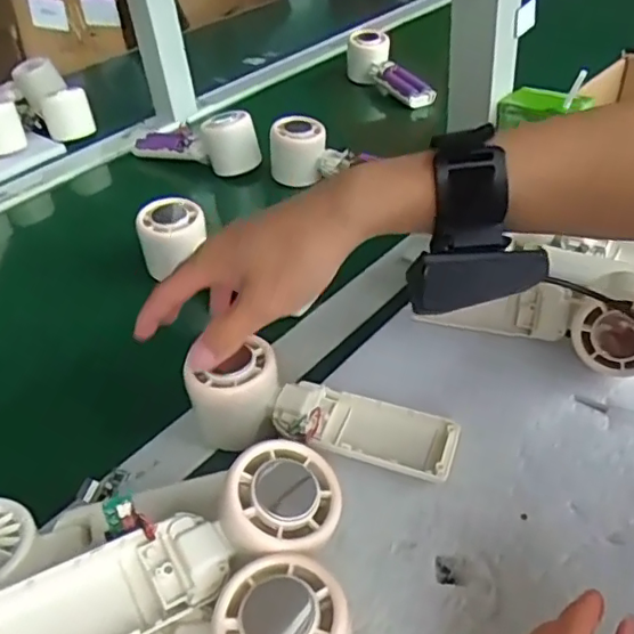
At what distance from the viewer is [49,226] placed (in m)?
0.85

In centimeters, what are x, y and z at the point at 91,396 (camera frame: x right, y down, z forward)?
(-14.3, 5.0, 41.2)

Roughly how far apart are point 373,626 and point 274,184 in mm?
479

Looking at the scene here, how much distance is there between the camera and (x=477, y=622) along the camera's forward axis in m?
0.31

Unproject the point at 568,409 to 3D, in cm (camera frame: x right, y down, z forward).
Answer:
(15.5, 5.7, 39.9)

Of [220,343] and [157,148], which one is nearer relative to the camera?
[220,343]

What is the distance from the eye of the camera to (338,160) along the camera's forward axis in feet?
2.14

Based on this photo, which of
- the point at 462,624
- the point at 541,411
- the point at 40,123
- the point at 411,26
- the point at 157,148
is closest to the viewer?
the point at 462,624

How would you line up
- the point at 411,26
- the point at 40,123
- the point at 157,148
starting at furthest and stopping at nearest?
the point at 411,26
the point at 40,123
the point at 157,148

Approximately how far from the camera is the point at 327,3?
1.53m

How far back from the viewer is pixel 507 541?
1.099 ft

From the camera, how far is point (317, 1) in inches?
60.26

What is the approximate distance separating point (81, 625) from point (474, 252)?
0.25m

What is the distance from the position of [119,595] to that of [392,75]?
2.397ft

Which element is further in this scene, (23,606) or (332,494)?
(332,494)

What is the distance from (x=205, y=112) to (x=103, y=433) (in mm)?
580

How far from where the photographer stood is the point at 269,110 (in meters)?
0.94

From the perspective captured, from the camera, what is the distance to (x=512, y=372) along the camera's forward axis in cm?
43.4

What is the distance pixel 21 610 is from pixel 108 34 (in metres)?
1.16

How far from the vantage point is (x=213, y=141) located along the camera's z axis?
0.70 meters

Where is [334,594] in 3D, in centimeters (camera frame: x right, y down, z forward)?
(0.7, 11.5, 26.7)

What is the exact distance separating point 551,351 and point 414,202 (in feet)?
0.58

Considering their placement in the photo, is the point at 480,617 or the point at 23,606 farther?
the point at 480,617
